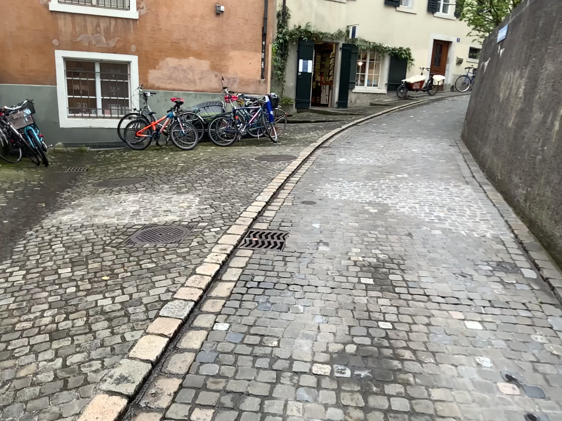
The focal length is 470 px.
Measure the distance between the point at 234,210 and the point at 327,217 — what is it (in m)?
0.94

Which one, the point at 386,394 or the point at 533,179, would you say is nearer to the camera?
the point at 386,394

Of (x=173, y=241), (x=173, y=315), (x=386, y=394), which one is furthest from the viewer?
(x=173, y=241)

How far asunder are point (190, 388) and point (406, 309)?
145 cm

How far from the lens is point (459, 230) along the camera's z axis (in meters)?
4.42

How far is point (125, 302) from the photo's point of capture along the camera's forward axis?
2840 millimetres

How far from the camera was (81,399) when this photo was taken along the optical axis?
6.46 feet

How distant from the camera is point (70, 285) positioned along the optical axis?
3129mm

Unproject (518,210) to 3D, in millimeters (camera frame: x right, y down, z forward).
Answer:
(2530, -2, 4875)

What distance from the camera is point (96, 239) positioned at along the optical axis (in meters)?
4.04

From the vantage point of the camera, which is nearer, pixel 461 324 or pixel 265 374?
pixel 265 374

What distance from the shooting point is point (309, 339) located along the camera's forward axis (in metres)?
2.56

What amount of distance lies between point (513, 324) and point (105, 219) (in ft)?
12.0

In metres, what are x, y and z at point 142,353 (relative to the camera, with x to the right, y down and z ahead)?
(-0.67, 0.71, 2.32)

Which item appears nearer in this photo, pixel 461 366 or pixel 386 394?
pixel 386 394

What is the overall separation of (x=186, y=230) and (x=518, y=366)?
9.17 feet

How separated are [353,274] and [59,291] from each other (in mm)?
2015

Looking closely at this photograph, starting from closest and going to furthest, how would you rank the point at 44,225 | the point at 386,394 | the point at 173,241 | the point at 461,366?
the point at 386,394
the point at 461,366
the point at 173,241
the point at 44,225

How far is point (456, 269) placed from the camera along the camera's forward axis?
3537 millimetres

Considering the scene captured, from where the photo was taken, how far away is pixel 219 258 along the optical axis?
11.6 feet

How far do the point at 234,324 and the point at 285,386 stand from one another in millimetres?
600

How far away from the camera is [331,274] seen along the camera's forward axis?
11.1ft

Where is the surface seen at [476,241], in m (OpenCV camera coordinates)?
(1.78, 0.27, 4.15)
